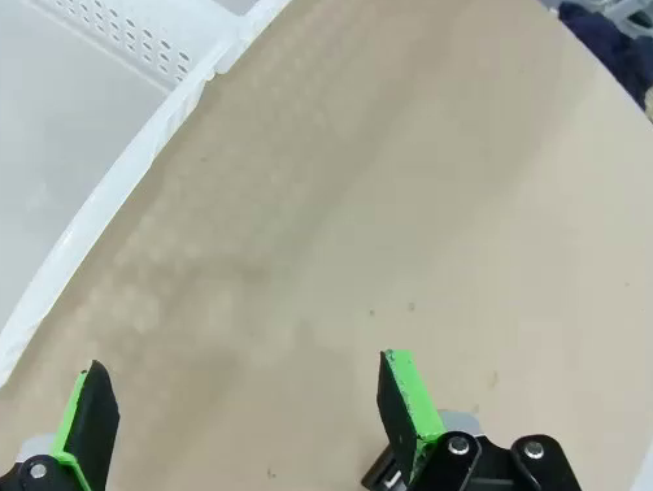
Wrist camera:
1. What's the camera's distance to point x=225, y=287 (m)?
It's about 0.244 m away.
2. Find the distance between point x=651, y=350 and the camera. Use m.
That's 0.344 m.
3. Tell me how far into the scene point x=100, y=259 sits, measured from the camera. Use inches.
Depth: 8.9 in.
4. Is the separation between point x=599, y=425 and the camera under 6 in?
no
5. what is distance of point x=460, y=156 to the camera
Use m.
Its depth is about 0.299 m.
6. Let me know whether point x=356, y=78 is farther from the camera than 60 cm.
no
